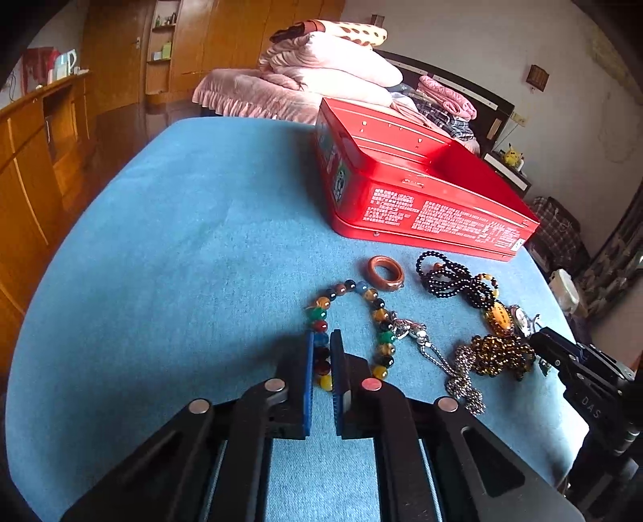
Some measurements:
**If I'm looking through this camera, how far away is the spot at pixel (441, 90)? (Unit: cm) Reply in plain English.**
The spot at pixel (441, 90) lies at roughly 123.5 cm from the camera.

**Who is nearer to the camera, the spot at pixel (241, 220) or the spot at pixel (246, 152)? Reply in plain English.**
Between the spot at pixel (246, 152) and the spot at pixel (241, 220), the nearer to the camera turns out to be the spot at pixel (241, 220).

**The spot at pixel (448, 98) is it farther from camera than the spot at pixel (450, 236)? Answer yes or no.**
Yes

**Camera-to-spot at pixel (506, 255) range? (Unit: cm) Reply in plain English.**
The spot at pixel (506, 255) is at a depth of 23.7 cm.

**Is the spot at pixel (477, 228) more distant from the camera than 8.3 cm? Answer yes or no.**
Yes

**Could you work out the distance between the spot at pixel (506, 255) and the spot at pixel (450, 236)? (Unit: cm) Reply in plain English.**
A string stretched from the spot at pixel (506, 255) to the spot at pixel (450, 236) would measure 11.3 cm.

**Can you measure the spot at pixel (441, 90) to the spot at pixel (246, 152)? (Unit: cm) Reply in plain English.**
In the real scene, the spot at pixel (441, 90) and the spot at pixel (246, 152) are separated by 178.1 cm, point to point.

